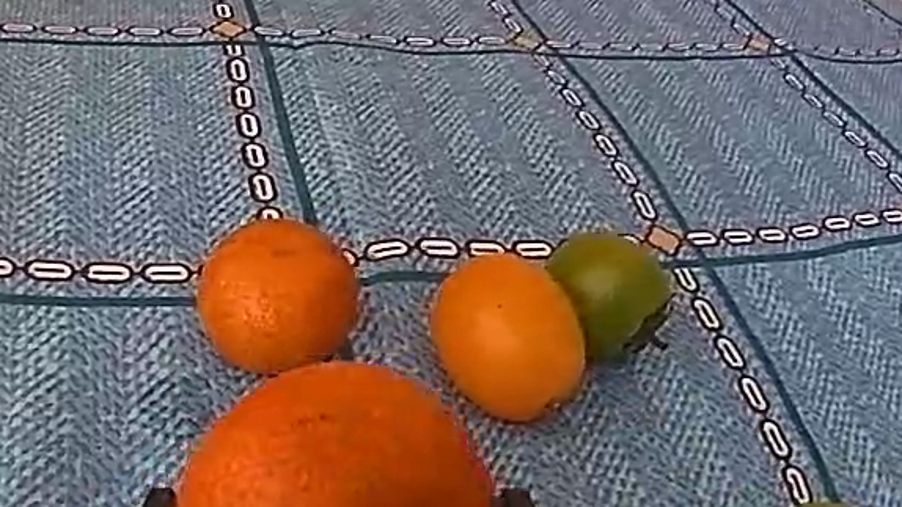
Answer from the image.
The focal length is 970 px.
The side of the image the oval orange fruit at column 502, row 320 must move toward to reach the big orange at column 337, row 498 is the left.
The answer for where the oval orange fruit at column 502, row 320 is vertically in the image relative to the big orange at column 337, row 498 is up.
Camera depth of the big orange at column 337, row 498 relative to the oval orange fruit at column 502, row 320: closer.
